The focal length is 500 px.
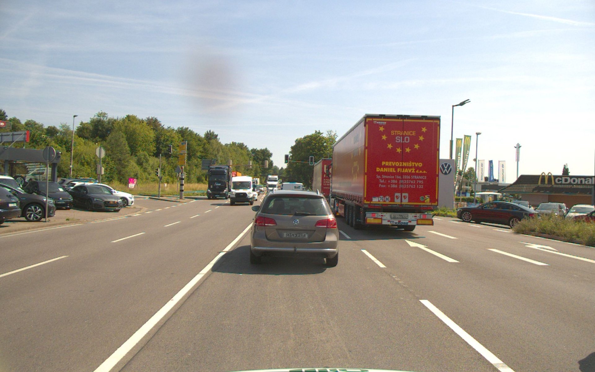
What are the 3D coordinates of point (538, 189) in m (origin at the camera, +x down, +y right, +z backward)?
(0.64, 23.65, -50.18)

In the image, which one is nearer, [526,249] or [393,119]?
[526,249]

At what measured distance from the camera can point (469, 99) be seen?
128ft

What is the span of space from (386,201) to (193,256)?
25.7 feet

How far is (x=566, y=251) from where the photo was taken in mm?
13218

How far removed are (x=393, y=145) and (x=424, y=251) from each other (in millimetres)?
5034

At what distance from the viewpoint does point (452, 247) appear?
13744 millimetres

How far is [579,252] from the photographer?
13114 mm

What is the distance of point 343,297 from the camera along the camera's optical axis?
707cm

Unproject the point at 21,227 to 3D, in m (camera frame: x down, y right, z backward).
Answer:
(1.51, -9.98, -17.81)

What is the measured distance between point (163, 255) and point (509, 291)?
288 inches

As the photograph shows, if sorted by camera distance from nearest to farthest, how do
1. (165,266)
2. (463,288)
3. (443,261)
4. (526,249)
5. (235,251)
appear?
1. (463,288)
2. (165,266)
3. (443,261)
4. (235,251)
5. (526,249)

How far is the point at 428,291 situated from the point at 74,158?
7150 cm

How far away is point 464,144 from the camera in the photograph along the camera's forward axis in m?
64.7

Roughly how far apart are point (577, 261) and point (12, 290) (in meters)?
11.4

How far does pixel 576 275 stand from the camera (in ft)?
30.8

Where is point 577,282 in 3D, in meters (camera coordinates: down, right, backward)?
(1.64, 4.75, -8.64)

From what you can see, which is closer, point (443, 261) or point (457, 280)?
point (457, 280)

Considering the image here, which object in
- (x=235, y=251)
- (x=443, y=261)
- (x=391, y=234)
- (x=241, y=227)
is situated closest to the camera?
(x=443, y=261)

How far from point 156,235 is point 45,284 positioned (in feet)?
27.9

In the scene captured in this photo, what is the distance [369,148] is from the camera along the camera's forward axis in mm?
16605

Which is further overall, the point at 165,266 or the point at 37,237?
the point at 37,237

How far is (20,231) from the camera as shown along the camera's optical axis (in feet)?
55.4
